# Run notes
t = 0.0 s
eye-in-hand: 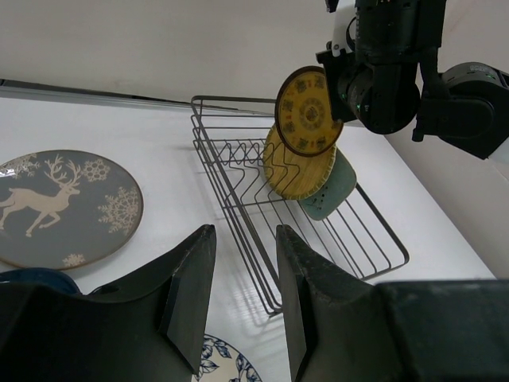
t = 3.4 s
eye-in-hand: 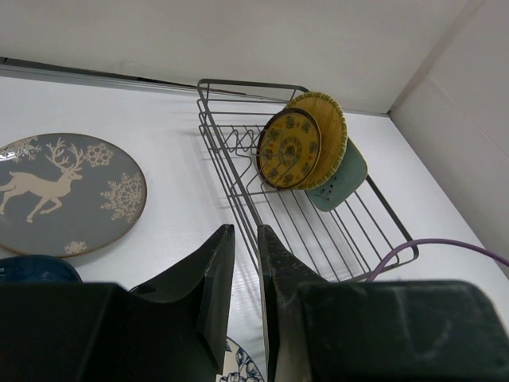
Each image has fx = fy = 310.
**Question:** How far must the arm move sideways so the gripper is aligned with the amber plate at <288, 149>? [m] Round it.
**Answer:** right by 0.07

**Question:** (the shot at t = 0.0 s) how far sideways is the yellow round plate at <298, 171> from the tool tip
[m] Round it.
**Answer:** right by 0.08

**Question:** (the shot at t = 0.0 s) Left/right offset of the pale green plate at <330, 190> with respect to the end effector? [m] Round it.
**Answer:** right by 0.14

